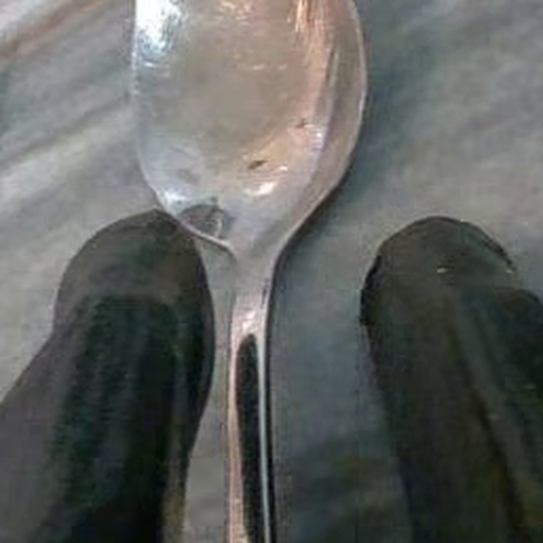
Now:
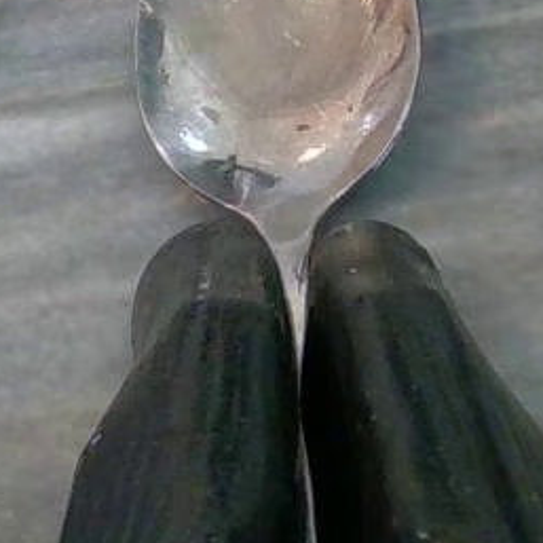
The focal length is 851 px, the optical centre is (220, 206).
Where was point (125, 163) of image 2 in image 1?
[126, 162]
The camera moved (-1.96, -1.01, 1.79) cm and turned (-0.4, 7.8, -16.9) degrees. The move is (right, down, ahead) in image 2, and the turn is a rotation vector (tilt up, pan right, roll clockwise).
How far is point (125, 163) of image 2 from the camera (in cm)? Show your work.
Same point in image 1: (126, 162)
Lens distortion: small
With the camera's turn undone = (126, 162) rotated by (0.4, -7.8, 16.9) degrees = (26, 112)
Parallax in x = 26 - 125 = -99 px
Pixels from centre = 26 - 220 = -194 px
Depth = (focal length * move right - pixels from centre * move ahead) / parallax = (851 * (-1.96) - (-194) * 1.79) / (-99) = (-1667.96 - (-347.26)) / (-99) = -1320.7 / (-99) = 13.3 cm
